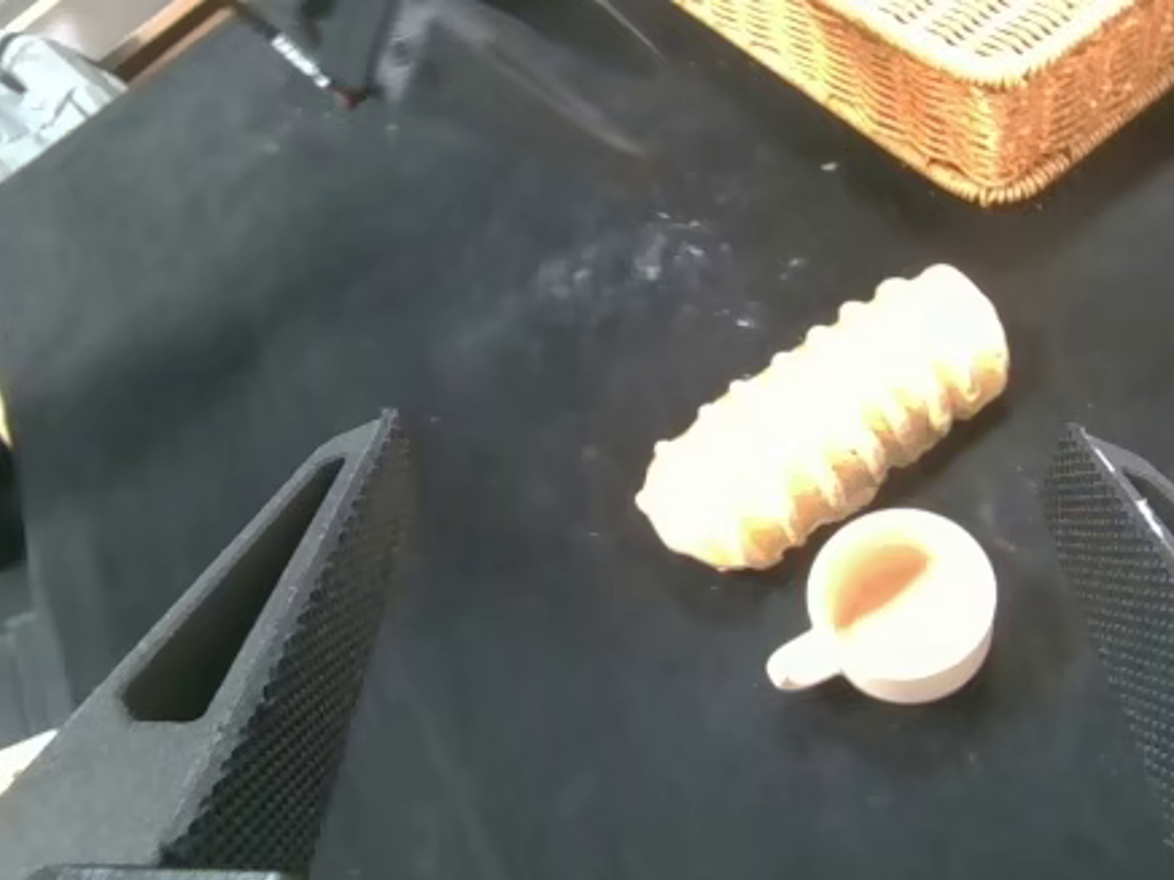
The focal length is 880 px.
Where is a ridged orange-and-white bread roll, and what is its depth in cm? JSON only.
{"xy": [784, 456], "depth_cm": 30.8}
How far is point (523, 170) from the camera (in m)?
0.47
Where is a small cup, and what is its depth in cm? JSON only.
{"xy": [903, 579], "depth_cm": 29.6}
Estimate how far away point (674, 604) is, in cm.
33.0
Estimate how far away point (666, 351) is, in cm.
38.6
